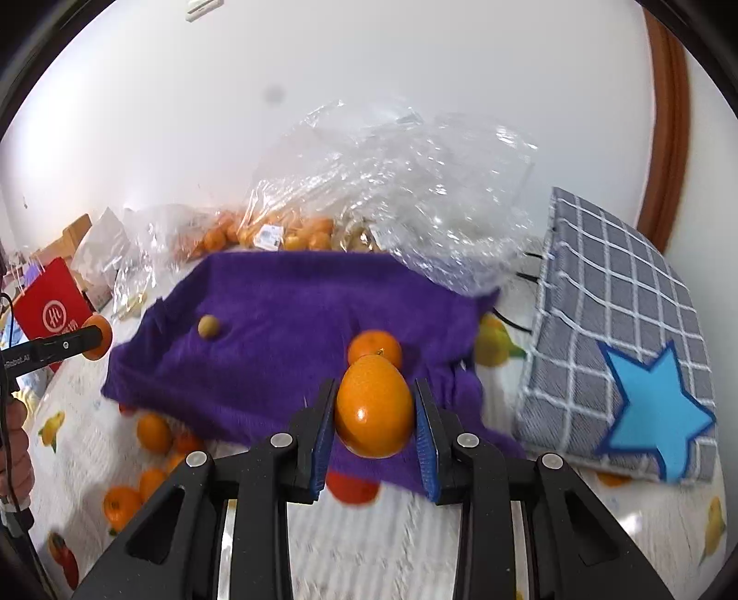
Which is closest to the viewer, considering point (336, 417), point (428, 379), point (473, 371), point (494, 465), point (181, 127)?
point (494, 465)

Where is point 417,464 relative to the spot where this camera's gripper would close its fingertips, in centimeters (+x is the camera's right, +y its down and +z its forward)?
(2.3, 4.7, 1.2)

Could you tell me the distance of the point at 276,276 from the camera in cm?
32.5

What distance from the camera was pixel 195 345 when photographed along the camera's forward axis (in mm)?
257

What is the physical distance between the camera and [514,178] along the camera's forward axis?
21.1cm

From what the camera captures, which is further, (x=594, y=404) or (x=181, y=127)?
(x=181, y=127)

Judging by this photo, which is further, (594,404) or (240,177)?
(240,177)

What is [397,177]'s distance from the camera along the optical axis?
0.316m

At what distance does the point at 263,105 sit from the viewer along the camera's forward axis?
0.357 meters

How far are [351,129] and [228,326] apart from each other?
1.075ft

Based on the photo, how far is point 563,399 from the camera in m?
0.169

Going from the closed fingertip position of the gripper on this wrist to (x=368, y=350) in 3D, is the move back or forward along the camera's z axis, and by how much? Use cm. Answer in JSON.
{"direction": "forward", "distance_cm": 7.8}

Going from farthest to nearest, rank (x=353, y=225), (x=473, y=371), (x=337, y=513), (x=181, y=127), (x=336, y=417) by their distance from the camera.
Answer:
1. (x=181, y=127)
2. (x=353, y=225)
3. (x=473, y=371)
4. (x=337, y=513)
5. (x=336, y=417)

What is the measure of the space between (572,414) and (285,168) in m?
0.462

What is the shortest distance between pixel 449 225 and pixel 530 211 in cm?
23.1

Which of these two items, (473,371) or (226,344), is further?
(226,344)

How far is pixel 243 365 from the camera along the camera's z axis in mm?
237

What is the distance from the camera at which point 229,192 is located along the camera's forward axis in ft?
1.558

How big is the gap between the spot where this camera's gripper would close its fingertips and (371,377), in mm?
27

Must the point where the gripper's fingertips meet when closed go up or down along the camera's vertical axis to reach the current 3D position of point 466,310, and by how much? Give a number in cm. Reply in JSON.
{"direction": "up", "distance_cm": 3.9}

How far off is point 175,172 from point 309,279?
475 millimetres

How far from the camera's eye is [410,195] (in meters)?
0.307

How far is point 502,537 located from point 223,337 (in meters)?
0.289

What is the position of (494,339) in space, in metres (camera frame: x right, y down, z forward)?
(0.114, 0.023, 0.251)

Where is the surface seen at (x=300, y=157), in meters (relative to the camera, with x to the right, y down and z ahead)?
(-0.110, -0.234, 0.367)

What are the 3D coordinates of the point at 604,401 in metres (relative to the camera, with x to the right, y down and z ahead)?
(0.179, 0.068, 0.160)

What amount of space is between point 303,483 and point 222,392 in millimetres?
191
